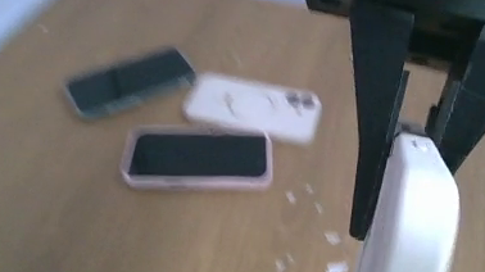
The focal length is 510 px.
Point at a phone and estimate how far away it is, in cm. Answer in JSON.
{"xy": [114, 89], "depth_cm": 59.7}
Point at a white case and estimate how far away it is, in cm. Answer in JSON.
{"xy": [225, 102], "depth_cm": 59.2}
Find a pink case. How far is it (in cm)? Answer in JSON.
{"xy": [150, 182], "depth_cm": 51.3}
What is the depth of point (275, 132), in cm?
56.4
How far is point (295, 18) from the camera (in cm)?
73.5
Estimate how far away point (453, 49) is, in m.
0.177
